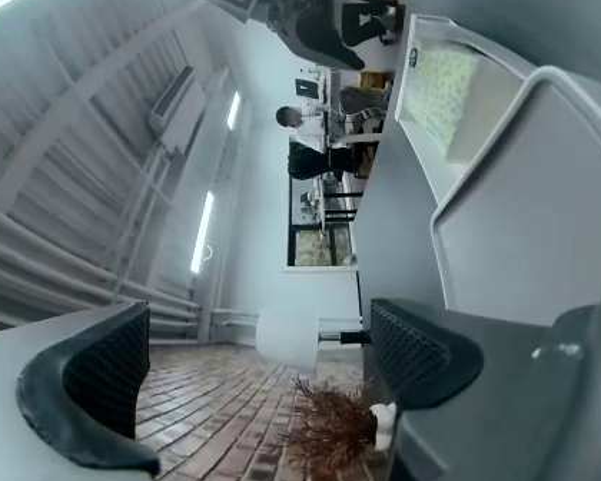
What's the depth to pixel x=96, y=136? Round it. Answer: 1.3 metres
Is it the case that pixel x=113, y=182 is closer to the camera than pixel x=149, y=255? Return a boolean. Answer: true
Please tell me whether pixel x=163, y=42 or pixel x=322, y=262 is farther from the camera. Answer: pixel x=322, y=262
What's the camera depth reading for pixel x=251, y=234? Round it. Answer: 3.9 metres
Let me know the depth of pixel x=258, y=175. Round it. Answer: 4.2 metres
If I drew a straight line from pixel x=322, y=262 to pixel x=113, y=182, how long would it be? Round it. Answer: 3.4 metres
